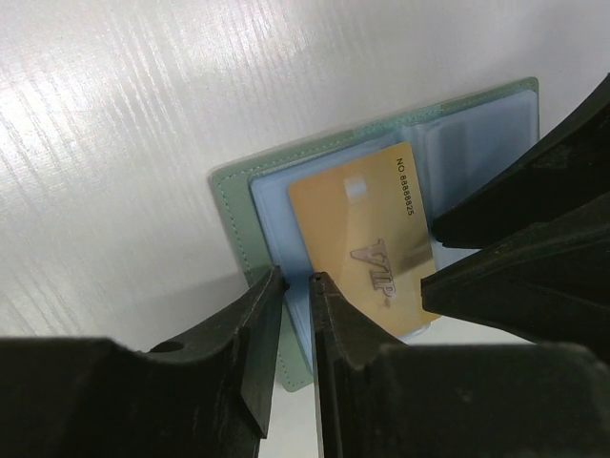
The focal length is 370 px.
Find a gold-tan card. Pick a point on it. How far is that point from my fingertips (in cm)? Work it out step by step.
Where the fingertips would meet: pixel (291, 280), depth ≈ 14.9 cm
Gold-tan card: pixel (358, 210), depth ≈ 15.1 cm
Ahead = object depth - fingertip depth = 15.1 - 14.9 = 0.2 cm
Right of the fingertips ≈ 2.7 cm
Down from the fingertips ≈ -2.8 cm
Distance = sqrt(ahead^2 + right^2 + down^2) = sqrt(0.2^2 + 2.7^2 + (-2.8)^2) = 3.9 cm
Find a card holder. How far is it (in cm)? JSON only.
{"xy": [467, 138], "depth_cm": 16.7}
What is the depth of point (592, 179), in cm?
12.8
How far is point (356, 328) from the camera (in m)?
0.087
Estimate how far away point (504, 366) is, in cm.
3.2
